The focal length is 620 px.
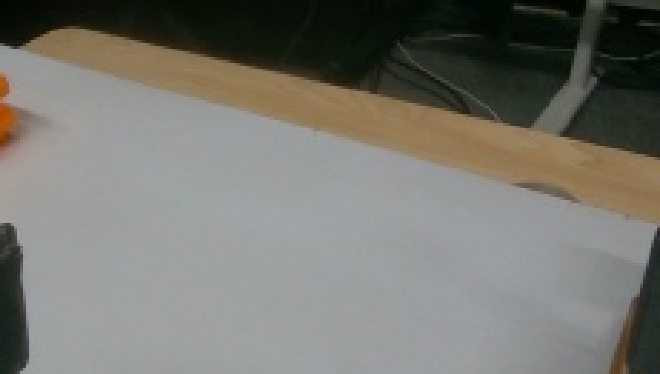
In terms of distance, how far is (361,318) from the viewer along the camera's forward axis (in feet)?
0.992

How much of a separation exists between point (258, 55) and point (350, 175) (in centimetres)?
134.4

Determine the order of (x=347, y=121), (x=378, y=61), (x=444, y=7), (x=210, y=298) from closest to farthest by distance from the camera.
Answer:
(x=210, y=298)
(x=347, y=121)
(x=378, y=61)
(x=444, y=7)

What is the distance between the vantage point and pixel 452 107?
67.35 inches

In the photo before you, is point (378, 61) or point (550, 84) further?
point (378, 61)

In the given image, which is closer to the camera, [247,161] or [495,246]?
[495,246]

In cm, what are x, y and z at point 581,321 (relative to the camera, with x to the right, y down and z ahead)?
(11.5, 6.2, 29.8)

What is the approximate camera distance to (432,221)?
0.360m

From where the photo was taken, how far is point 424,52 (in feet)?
6.492

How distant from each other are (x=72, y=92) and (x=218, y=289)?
0.921 feet

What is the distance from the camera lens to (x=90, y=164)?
0.420 metres

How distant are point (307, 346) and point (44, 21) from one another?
4.331 feet

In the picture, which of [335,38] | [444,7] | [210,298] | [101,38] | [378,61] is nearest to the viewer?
[210,298]

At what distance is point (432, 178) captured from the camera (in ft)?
1.285

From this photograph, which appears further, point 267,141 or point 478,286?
point 267,141

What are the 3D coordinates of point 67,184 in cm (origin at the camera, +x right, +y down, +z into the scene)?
(-17.7, -0.2, 40.2)

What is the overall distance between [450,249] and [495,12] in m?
1.464

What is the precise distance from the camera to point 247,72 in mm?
568

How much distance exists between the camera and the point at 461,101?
68.41 inches

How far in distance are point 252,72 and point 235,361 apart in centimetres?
34.1

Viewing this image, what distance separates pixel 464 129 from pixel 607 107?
4.414ft

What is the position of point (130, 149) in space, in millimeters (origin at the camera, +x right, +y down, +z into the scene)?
(-143, -27, 432)

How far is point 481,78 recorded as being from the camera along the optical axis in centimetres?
183.9
